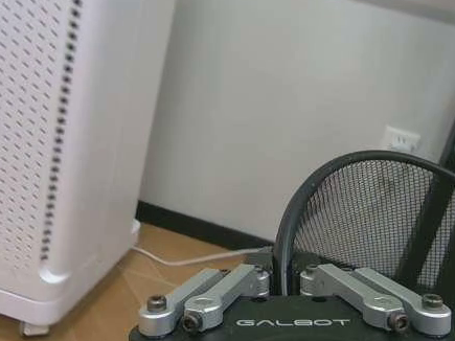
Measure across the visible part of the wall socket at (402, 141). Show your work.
Real size ≈ 8.6 cm
Opposite edges: (383, 136), (418, 145)
Apparent size = sqrt((418 - 383)^2 + (145 - 136)^2) = 36 px
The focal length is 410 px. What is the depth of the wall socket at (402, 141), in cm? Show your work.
Distance from the camera = focal length * real size / apparent size = 410 * 8.6 / 36 = 97.9 cm
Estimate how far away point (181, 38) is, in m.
1.020
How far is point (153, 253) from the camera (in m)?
1.018
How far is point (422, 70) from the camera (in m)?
0.953
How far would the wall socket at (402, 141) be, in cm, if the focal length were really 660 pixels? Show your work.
Distance from the camera = focal length * real size / apparent size = 660 * 8.6 / 36 = 157.7 cm
